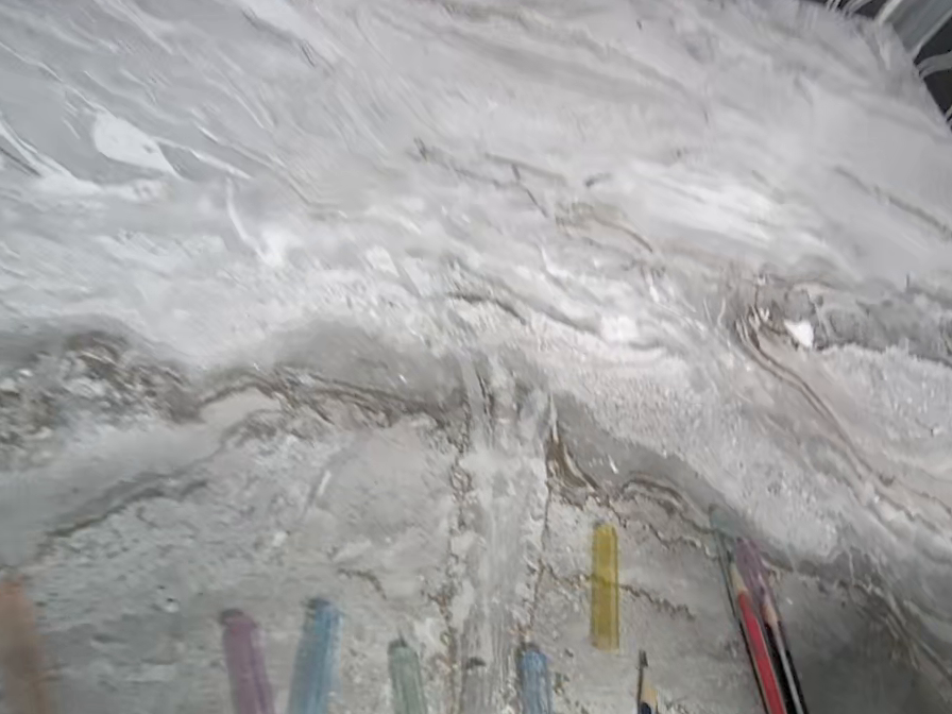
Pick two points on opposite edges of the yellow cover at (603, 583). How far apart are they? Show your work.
True size ~ 4.9 cm
Edge pixels: (603, 522), (605, 650)
Size in the image = sqrt((605 - 603)**2 + (650 - 522)**2) = 128 px
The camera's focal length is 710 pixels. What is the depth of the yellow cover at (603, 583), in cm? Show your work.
Depth = focal length * true size / size in the image = 710 * 4.9 / 128 = 27.2 cm
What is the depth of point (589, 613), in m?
0.280
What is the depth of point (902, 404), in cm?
41.8
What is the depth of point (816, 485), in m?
0.361
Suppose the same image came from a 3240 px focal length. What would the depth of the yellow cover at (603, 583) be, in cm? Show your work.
Depth = focal length * true size / size in the image = 3240 * 4.9 / 128 = 124.0 cm
